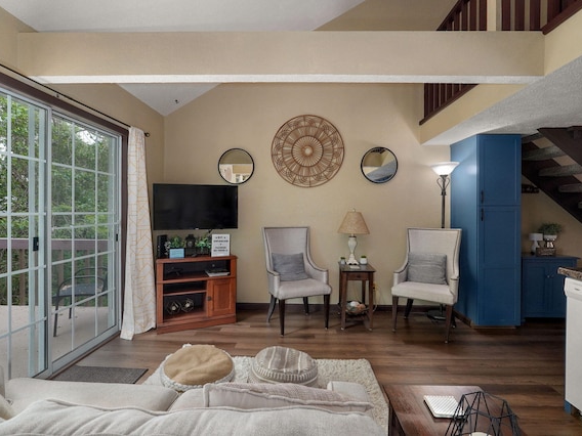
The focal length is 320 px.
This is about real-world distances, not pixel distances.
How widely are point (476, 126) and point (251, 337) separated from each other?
3.08 m

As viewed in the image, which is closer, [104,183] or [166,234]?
[104,183]

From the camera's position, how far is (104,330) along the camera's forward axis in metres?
3.22

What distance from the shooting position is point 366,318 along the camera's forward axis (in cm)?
372

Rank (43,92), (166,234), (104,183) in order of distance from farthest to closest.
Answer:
(166,234)
(104,183)
(43,92)

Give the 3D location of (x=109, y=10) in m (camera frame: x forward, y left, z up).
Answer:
(2.26, 1.27, 1.45)

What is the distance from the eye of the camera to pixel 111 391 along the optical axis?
1297mm

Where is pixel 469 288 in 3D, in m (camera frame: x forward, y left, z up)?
(3.54, -2.03, -0.80)

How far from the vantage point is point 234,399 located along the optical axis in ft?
2.83

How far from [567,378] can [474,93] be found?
2235mm

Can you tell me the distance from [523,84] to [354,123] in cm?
212

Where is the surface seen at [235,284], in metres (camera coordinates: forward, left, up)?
(3.67, 0.64, -0.76)

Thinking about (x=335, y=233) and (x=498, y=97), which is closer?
(x=498, y=97)

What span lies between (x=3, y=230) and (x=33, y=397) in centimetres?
139

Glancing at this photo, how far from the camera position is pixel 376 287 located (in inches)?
159

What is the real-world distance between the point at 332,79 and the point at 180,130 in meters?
2.61

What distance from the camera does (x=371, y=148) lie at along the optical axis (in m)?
4.05

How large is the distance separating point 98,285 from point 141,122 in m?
1.80

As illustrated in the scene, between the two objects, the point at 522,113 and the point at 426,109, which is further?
the point at 426,109

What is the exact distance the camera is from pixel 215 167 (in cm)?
412

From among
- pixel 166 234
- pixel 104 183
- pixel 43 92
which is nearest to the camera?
pixel 43 92

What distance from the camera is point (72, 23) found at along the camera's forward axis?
2.20 metres

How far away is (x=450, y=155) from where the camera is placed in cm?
403
